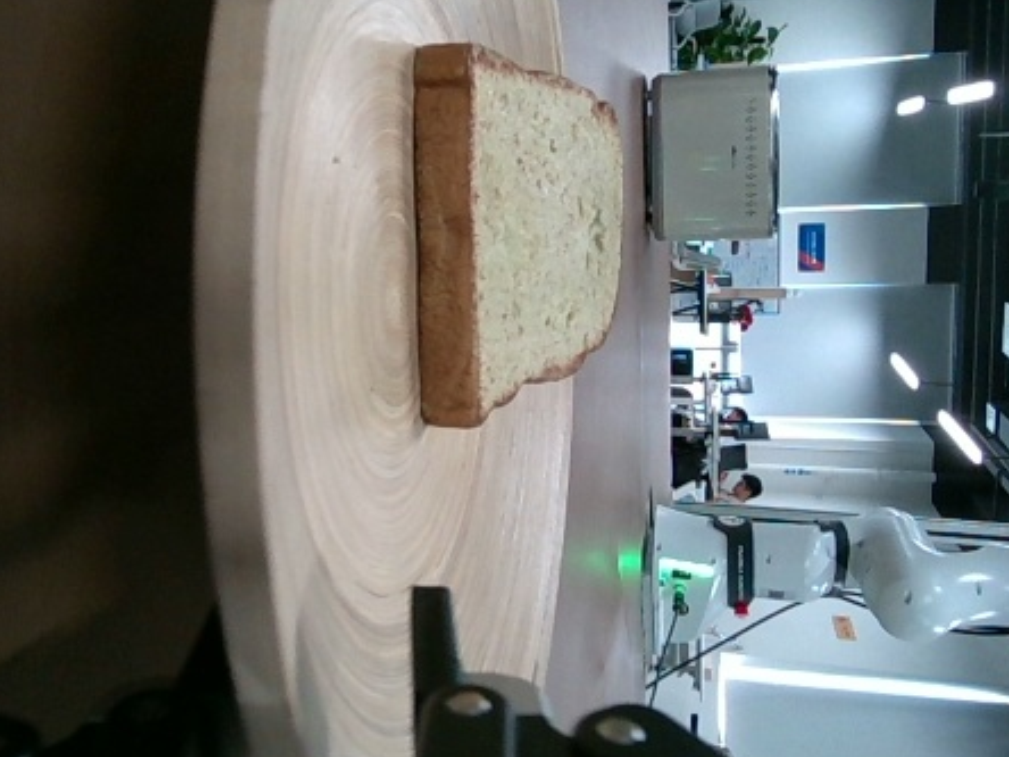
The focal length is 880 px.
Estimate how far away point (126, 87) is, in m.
0.163
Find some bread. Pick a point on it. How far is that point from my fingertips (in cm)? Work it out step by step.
Where the fingertips would meet: at (338, 638), depth ~ 16.4 cm
Bread: at (519, 148), depth ~ 28.3 cm
Forward = object depth - fingertip depth = 28.3 - 16.4 = 11.9 cm
Right of the fingertips ~ 5.1 cm
Down from the fingertips ~ -11.2 cm
Total distance = sqrt(forward**2 + right**2 + down**2) = sqrt(11.9**2 + 5.1**2 + (-11.2)**2) = 17.1 cm
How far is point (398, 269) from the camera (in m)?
0.254
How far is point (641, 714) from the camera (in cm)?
11.0
